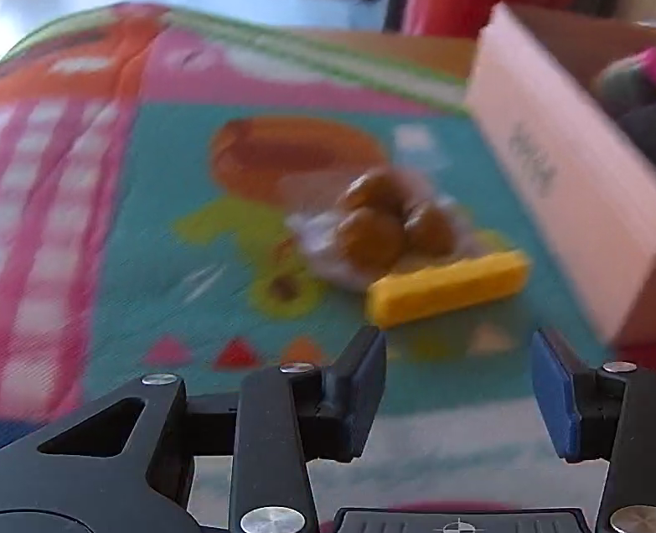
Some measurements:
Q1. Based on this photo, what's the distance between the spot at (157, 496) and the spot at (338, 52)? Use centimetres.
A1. ~37.2 cm

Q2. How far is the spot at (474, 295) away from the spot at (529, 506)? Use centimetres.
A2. ~8.8 cm

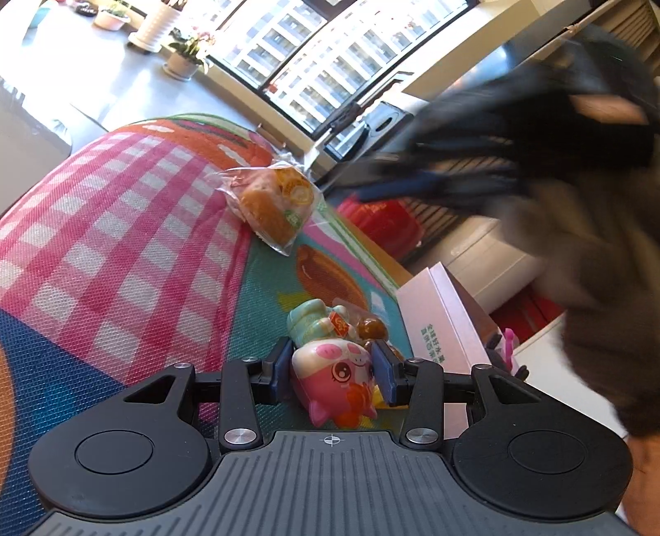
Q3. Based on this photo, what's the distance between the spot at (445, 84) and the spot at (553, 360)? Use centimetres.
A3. ~172.6 cm

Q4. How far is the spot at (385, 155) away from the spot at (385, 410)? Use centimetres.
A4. ~16.5 cm

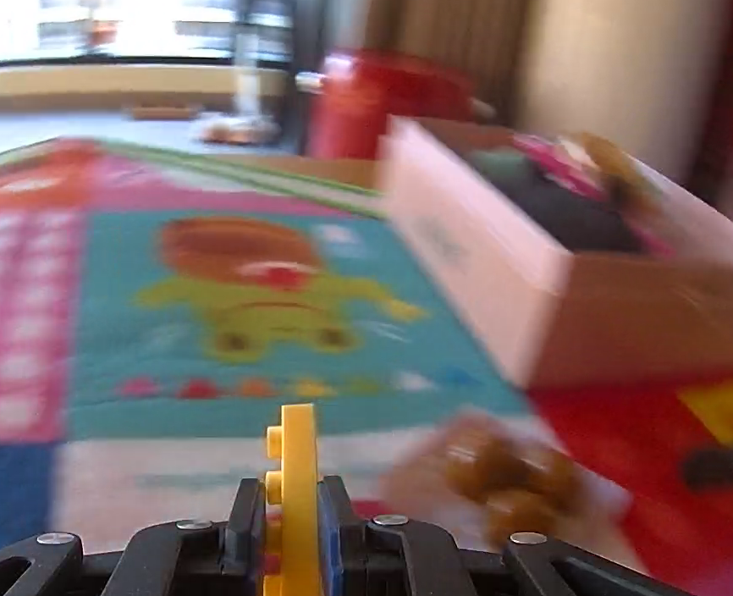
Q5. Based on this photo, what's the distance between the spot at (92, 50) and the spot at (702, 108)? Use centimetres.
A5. ~242.5 cm

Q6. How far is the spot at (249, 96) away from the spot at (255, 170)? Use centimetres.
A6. ~216.0 cm

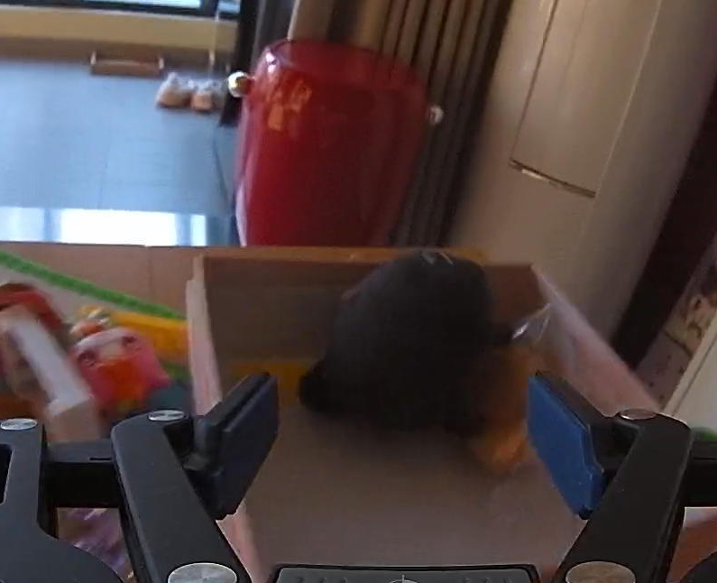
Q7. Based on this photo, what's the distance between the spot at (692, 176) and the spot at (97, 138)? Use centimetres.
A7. ~157.3 cm

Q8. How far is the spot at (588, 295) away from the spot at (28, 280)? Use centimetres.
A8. ~83.4 cm

